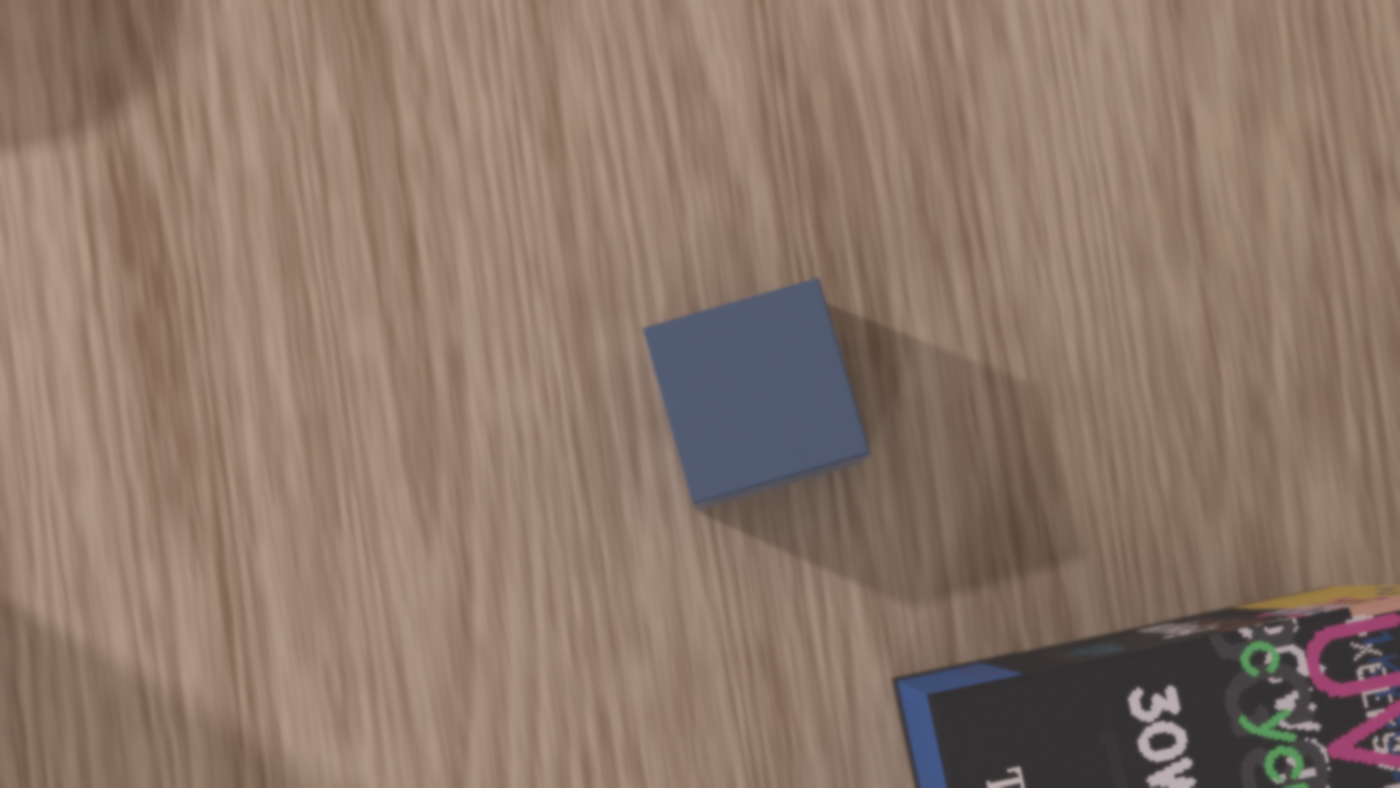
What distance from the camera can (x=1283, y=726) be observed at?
32.2cm

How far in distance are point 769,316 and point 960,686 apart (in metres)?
0.072

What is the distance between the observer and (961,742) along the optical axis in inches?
12.71

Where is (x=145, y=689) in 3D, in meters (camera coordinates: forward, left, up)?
(0.400, 0.084, -0.045)

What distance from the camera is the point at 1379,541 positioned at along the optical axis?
0.399 metres

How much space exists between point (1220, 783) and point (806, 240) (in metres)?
0.118

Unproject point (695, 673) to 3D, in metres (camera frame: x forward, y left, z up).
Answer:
(0.399, 0.001, -0.042)

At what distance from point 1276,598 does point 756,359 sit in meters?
0.087

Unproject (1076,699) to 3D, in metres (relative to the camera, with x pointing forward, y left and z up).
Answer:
(0.323, -0.046, -0.037)

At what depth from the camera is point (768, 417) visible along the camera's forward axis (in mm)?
375

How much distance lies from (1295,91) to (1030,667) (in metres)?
0.116

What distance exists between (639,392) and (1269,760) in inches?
4.76

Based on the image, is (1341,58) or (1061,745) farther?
(1341,58)

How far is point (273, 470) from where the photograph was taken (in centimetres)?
40.2

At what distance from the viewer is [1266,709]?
0.323 meters

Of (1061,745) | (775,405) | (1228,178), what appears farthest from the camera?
(1228,178)

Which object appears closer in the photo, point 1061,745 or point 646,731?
point 1061,745

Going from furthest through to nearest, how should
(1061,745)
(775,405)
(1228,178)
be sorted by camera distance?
1. (1228,178)
2. (775,405)
3. (1061,745)

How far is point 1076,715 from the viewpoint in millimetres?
323

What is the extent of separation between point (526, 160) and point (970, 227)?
69 mm

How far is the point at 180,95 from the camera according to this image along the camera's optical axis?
0.407 meters

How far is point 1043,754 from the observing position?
1.058 feet
